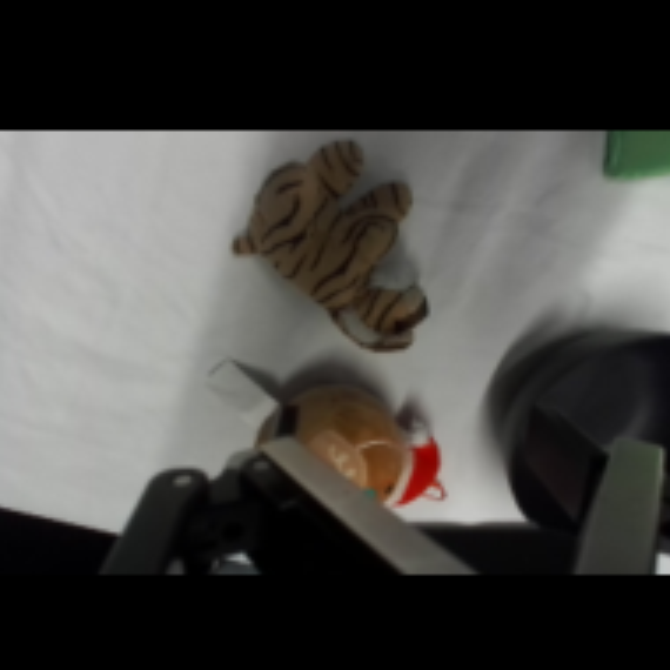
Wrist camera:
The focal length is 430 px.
[INFO] measured depth of the spot at <248, 421>: 0.32 meters
[INFO] the bowl at <611, 400> observed depth: 0.35 meters
[INFO] the spot at <75, 312> distance to camera: 0.31 meters
[INFO] the tiger at <336, 241> camera distance: 0.25 meters
[INFO] depth reading for the spot at <340, 350>: 0.33 meters
[INFO] the spot at <407, 379> camera depth: 0.34 meters
[INFO] the spot at <565, 308> depth estimate: 0.33 meters
